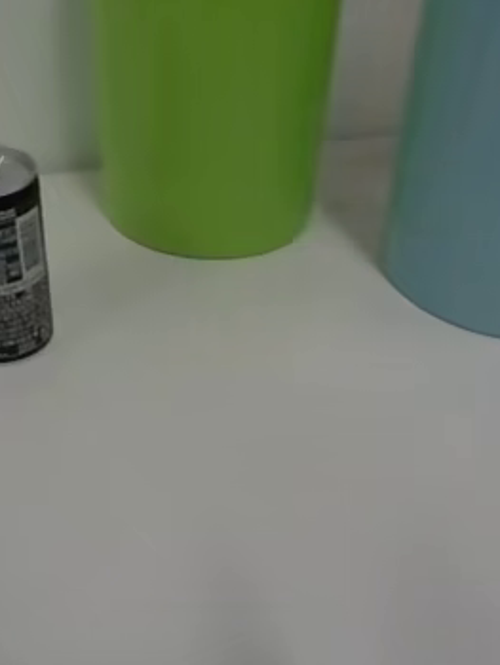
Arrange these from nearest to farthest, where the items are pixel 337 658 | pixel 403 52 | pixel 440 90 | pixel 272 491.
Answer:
pixel 337 658 < pixel 272 491 < pixel 440 90 < pixel 403 52

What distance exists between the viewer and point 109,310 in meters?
0.442

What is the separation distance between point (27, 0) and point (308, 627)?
42.8cm

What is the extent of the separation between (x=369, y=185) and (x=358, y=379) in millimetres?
237

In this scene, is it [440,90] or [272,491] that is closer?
[272,491]

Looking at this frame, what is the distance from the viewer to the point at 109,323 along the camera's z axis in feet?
1.417

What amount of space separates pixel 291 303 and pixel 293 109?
0.118 metres

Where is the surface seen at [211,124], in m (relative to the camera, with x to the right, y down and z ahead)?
(-0.022, -0.122, 0.430)

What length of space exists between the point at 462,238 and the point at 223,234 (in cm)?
15.2

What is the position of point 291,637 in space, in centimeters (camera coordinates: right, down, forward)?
(1.6, 11.3, 28.8)

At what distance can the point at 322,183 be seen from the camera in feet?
1.928

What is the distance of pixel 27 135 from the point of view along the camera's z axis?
0.549m

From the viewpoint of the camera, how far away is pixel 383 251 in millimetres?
498

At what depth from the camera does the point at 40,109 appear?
54.0 cm

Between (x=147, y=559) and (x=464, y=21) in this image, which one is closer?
(x=147, y=559)

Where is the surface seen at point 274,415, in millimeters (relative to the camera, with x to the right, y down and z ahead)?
(12, 41, 379)

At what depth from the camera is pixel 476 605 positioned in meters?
0.302

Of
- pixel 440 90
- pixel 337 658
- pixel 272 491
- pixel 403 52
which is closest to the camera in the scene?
pixel 337 658

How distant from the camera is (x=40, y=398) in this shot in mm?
380

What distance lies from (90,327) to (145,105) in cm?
13.5

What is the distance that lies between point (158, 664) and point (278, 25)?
0.314 m

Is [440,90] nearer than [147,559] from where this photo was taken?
No

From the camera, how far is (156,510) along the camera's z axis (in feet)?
1.081
